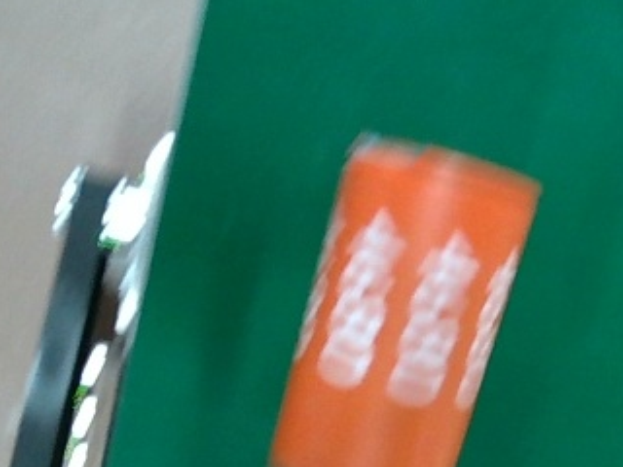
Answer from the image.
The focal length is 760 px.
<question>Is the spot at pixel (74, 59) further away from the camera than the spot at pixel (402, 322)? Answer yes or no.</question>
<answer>yes</answer>
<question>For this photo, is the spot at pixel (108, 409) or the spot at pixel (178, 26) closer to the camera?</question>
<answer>spot at pixel (108, 409)</answer>
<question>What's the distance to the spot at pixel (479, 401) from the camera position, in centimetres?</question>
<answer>20.4</answer>
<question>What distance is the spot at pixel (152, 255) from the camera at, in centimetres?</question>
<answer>19.5</answer>
